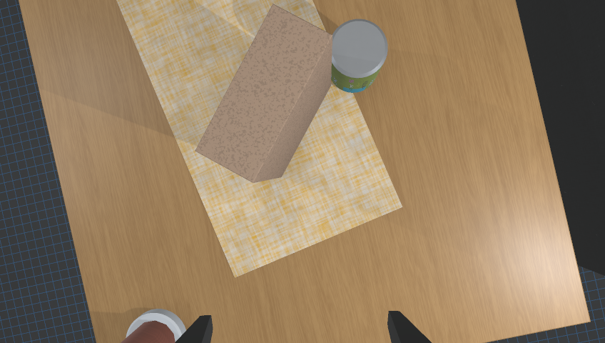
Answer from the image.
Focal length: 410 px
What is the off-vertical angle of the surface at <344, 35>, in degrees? 90
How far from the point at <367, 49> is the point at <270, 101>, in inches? 7.4
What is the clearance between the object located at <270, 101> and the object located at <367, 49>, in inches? 0.2
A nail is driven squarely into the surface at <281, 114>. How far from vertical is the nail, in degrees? 0
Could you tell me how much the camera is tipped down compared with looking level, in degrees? 86
